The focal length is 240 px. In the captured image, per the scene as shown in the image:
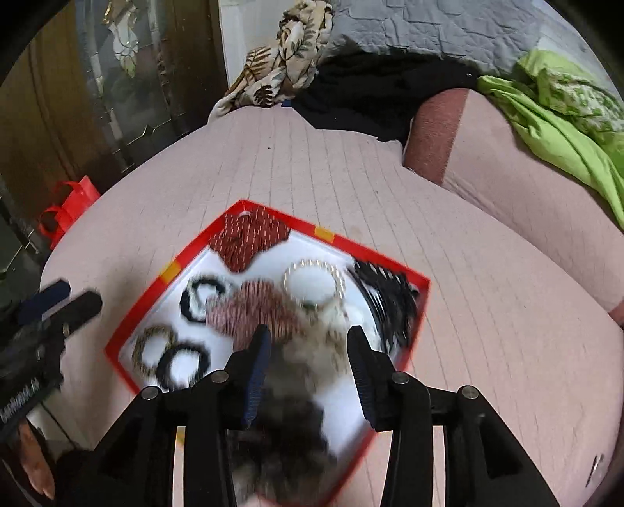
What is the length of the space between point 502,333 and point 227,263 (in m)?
0.35

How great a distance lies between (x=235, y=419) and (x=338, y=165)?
422 millimetres

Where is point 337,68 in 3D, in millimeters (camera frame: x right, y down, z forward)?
(74, -503, 441)

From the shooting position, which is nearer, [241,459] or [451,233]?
[241,459]

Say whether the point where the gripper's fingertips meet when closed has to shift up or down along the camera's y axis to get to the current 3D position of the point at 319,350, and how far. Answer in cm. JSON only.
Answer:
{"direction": "down", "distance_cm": 2.6}

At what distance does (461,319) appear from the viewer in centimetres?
23.9

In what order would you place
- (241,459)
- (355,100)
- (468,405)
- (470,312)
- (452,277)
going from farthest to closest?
(355,100) → (452,277) → (470,312) → (241,459) → (468,405)

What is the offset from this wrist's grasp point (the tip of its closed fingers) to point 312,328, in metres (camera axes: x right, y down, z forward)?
(0.003, 0.011, 0.061)

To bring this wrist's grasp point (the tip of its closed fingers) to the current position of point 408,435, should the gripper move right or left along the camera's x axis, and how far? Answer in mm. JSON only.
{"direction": "right", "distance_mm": 26}

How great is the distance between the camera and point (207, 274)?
0.861 feet

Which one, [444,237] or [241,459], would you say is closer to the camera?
[241,459]

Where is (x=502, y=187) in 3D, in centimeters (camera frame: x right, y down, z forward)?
(37.9, -15.9, 33.0)

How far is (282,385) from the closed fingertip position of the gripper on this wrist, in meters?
0.06

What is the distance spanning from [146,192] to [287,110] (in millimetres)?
419

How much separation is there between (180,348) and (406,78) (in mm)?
613

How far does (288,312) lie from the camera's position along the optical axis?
19.8 centimetres

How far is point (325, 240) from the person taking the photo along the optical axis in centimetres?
28.2

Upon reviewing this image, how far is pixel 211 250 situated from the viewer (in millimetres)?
282

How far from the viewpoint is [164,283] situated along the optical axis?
0.24m

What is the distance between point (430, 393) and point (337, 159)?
0.43m

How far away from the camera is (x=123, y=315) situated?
0.23 m

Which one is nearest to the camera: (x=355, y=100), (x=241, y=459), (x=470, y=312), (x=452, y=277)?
(x=241, y=459)

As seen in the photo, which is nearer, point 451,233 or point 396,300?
point 396,300

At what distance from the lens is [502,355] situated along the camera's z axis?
8.17 inches

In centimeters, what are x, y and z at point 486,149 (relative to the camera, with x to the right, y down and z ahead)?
(33.8, -22.6, 31.7)

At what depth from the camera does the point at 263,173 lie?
1.286 ft

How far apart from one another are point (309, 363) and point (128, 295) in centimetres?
25.4
